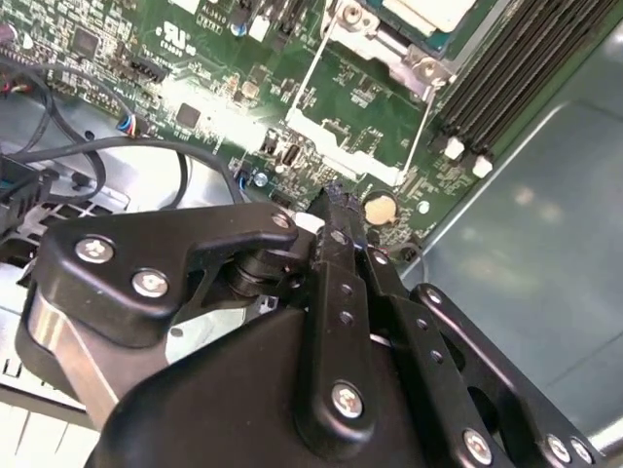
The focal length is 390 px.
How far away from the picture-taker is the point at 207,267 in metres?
0.09

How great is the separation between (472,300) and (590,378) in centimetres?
6.9

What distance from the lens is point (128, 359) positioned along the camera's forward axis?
0.06 m

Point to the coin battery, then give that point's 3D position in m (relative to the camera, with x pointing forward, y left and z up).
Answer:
(378, 207), at (0.233, -0.041, 0.015)

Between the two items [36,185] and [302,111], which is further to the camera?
[302,111]

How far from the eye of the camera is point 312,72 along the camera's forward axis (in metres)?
0.20

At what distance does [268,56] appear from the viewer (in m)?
0.19

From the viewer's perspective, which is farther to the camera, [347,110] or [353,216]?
[347,110]

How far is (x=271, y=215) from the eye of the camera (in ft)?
0.37

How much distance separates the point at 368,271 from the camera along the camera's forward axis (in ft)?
0.40

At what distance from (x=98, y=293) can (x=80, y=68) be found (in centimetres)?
18.4

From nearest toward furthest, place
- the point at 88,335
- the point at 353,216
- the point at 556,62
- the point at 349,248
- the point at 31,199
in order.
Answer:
1. the point at 88,335
2. the point at 349,248
3. the point at 353,216
4. the point at 31,199
5. the point at 556,62

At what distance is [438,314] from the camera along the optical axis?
0.361ft

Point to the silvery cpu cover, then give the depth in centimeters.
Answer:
[384, 48], 18.7 centimeters

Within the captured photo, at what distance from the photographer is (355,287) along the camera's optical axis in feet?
0.31

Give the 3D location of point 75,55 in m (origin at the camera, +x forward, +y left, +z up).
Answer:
(0.193, 0.119, 0.090)

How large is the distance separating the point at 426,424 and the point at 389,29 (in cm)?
17.4

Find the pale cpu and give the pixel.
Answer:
(429, 13)

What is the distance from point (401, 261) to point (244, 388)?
0.682 ft

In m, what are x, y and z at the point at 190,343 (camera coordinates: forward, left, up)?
(0.186, 0.058, -0.054)
